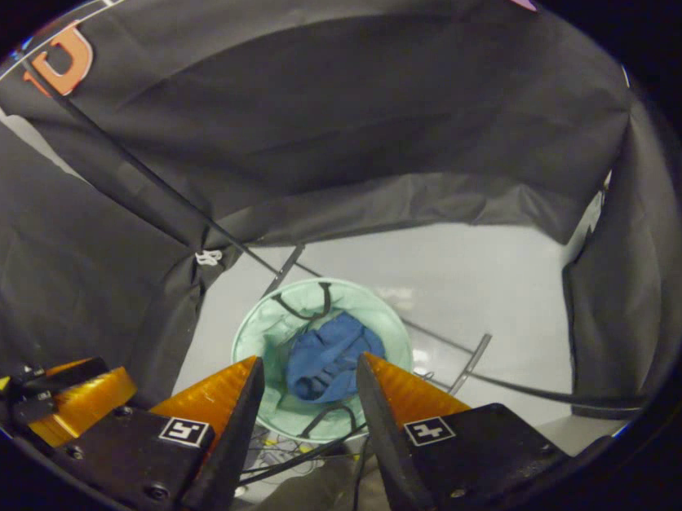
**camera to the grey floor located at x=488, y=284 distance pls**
around 68.2 cm

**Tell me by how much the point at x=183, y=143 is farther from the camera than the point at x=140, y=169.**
around 15.9 cm

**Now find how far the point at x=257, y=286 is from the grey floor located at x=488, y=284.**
around 82.3 cm

